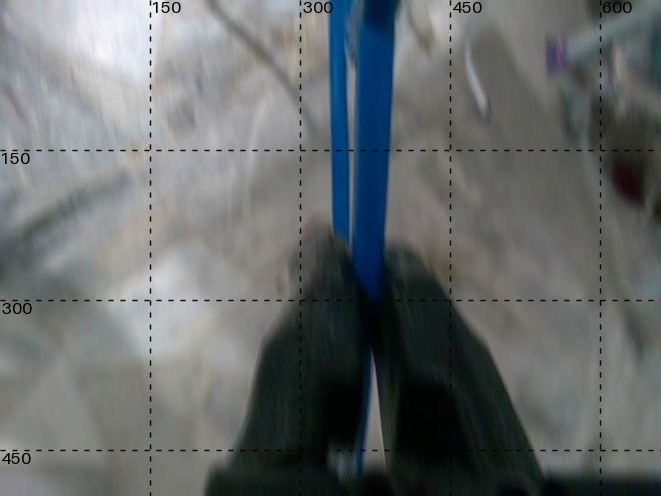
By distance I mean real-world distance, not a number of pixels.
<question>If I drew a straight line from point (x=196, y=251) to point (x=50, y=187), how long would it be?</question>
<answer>0.248 meters</answer>
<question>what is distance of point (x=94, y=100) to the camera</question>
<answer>0.714 meters</answer>
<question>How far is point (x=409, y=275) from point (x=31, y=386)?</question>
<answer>0.750 meters</answer>
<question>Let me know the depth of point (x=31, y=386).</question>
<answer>0.628 meters</answer>
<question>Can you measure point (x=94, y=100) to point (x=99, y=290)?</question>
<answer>0.324 meters</answer>
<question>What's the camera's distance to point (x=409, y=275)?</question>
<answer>0.075 meters</answer>
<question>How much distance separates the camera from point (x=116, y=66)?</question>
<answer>0.736 meters</answer>
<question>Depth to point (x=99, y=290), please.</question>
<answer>0.680 meters</answer>
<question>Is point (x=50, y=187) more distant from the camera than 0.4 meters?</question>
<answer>yes</answer>
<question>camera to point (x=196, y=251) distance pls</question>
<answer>0.752 meters</answer>
